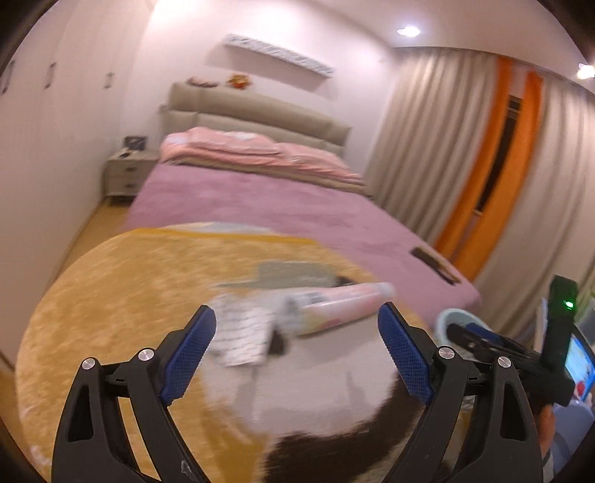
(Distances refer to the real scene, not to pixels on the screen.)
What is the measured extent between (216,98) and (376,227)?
66.57 inches

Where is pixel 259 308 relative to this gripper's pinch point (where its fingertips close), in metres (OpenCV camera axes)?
(-0.048, 0.043, 0.147)

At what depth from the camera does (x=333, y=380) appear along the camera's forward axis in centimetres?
21.7

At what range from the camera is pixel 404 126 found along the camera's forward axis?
6.929 ft

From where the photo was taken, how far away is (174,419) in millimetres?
132

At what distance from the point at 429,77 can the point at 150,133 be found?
295.4 cm

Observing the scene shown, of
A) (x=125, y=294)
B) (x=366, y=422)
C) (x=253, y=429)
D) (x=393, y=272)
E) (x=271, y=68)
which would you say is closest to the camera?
(x=253, y=429)

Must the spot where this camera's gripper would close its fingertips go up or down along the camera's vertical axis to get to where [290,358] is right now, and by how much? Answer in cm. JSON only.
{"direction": "down", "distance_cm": 8.8}

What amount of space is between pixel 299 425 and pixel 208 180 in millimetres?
1227

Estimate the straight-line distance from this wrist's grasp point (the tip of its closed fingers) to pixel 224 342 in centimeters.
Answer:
12.7

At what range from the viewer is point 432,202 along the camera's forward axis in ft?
6.11

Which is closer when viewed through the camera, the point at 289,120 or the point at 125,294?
the point at 125,294

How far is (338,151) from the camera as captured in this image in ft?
7.70

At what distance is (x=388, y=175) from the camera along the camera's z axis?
2359mm

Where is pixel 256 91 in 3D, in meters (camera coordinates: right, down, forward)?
(-0.410, -1.512, 1.829)

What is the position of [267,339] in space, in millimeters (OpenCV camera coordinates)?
(-35, 105, 242)

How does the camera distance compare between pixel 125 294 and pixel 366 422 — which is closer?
pixel 366 422

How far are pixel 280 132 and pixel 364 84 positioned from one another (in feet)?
4.20

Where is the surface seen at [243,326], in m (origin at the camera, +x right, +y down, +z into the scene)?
(-0.059, 0.087, 0.232)

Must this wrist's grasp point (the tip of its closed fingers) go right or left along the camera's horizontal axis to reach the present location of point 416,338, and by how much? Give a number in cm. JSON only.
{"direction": "right", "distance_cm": 5.0}

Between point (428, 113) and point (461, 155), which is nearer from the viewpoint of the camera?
point (461, 155)

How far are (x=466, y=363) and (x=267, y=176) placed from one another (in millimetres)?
1600

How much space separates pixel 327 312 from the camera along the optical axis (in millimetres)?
246

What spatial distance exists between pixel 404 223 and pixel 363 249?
146.2cm

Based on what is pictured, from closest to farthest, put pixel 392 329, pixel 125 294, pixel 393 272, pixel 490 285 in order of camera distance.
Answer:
pixel 392 329 < pixel 125 294 < pixel 393 272 < pixel 490 285

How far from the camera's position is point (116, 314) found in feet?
0.62

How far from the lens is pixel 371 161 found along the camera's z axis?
2.62 metres
